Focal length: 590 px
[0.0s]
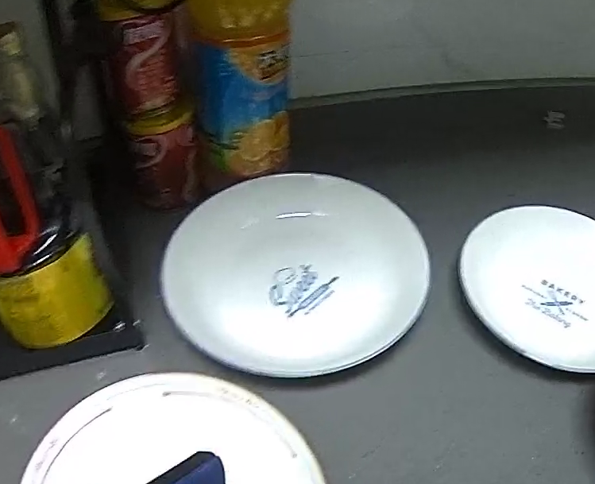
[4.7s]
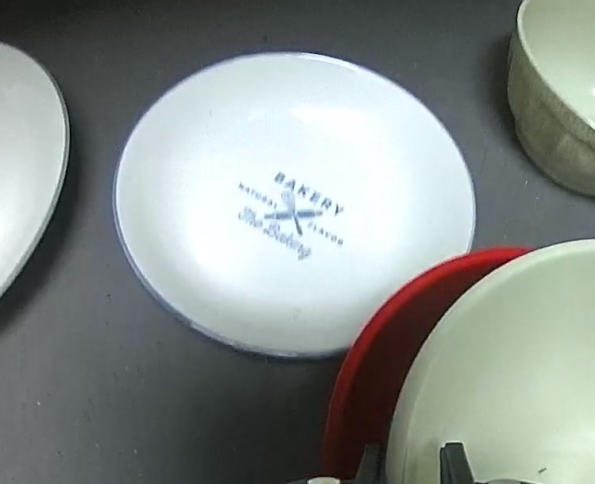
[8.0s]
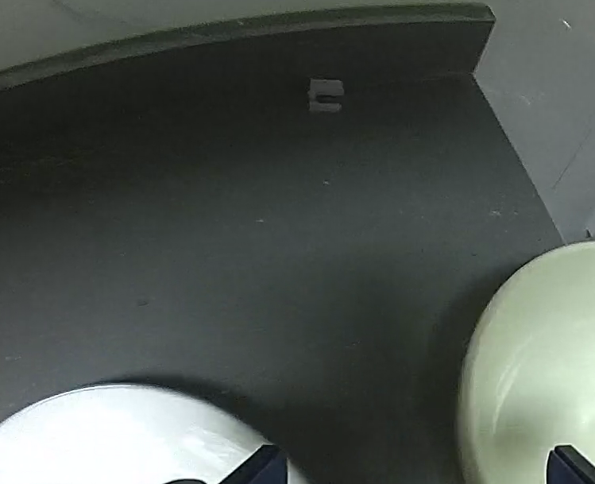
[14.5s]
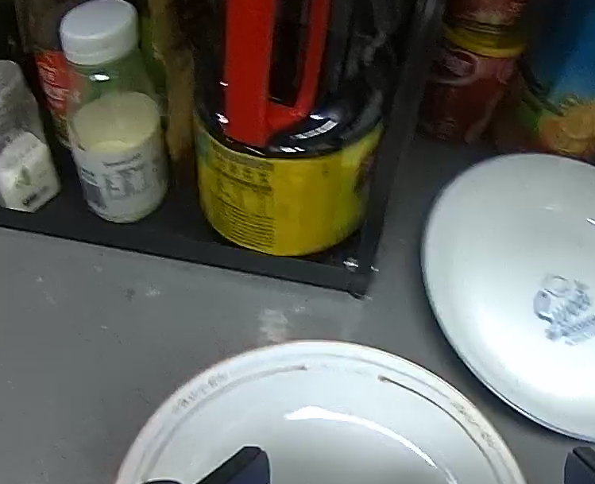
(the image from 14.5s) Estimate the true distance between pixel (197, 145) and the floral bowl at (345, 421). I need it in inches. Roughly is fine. 6
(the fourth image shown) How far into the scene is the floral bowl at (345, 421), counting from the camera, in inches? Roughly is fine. 11
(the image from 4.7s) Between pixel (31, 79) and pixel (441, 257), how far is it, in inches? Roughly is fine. 9
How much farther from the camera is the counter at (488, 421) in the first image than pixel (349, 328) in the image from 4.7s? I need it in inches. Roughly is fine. 5
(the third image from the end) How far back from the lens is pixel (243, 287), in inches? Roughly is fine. 11
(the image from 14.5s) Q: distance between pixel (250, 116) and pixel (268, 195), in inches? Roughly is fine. 2
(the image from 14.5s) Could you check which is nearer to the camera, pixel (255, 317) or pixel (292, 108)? pixel (292, 108)
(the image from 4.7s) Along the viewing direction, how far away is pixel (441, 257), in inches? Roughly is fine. 11
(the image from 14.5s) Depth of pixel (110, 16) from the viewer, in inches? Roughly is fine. 11
